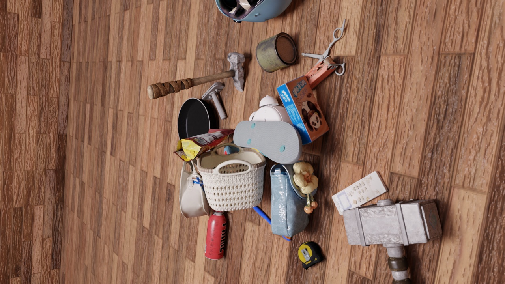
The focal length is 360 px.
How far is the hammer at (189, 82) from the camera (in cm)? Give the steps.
Opposite edges: (147, 87), (244, 79)
Physical size parallel to the image plane ≈ 28.3 cm
Size in the image = √((244 − 147)² + (87 − 79)²) = 97 px
Depth = focal length × physical size / size in the image = 360 × 28.3 / 97 = 105.0 cm
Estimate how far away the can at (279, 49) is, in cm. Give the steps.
Opposite edges: (257, 61), (295, 44)
Physical size parallel to the image plane ≈ 11.2 cm
Size in the image = √((295 − 257)² + (61 − 44)²) = 42 px
Depth = focal length × physical size / size in the image = 360 × 11.2 / 42 = 96.0 cm
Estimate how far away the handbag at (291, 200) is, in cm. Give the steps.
Opposite edges: (289, 164), (289, 237)
Physical size parallel to the image plane ≈ 18.3 cm
Size in the image = 237 − 164 = 73 px
Depth = focal length × physical size / size in the image = 360 × 18.3 / 73 = 90.2 cm
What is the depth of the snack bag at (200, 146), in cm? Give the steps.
Opposite edges: (174, 152), (233, 132)
Physical size parallel to the image plane ≈ 18.7 cm
Size in the image = √((233 − 174)² + (152 − 132)²) = 62 px
Depth = focal length × physical size / size in the image = 360 × 18.7 / 62 = 108.6 cm
